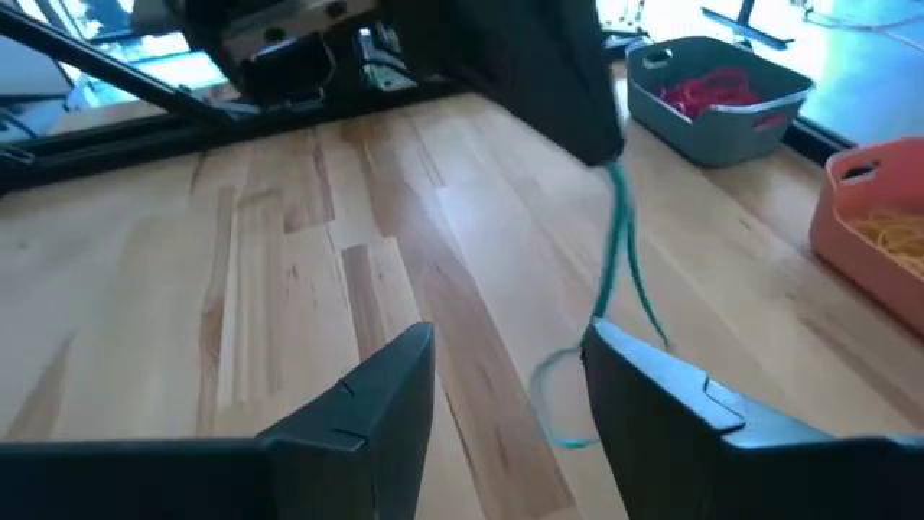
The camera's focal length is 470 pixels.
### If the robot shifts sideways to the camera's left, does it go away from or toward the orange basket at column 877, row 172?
away from

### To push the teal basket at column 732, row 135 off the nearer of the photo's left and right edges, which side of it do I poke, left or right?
left

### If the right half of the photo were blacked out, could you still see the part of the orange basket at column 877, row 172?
no

